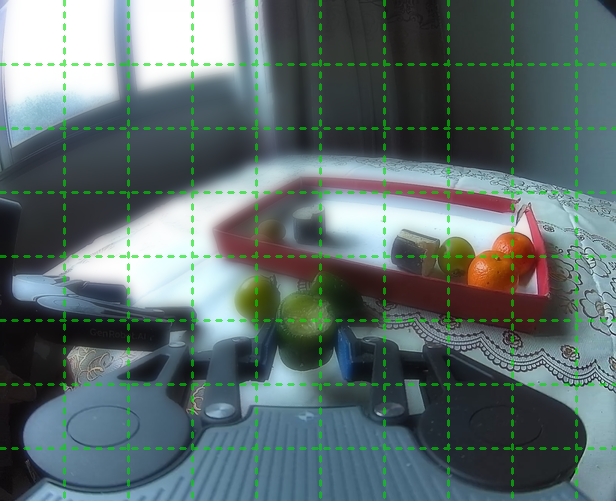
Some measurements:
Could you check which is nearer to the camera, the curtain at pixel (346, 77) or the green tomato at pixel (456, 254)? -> green tomato
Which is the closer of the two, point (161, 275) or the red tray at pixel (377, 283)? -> red tray at pixel (377, 283)
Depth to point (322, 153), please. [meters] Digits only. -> 0.816
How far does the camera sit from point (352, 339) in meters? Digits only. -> 0.104
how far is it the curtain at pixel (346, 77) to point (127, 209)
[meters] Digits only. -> 0.819
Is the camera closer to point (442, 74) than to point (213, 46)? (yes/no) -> no
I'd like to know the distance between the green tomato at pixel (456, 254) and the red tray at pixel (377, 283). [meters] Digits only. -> 0.076
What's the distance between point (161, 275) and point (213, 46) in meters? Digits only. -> 0.881
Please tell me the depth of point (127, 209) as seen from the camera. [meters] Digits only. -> 0.804
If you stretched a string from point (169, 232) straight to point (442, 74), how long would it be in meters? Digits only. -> 1.267
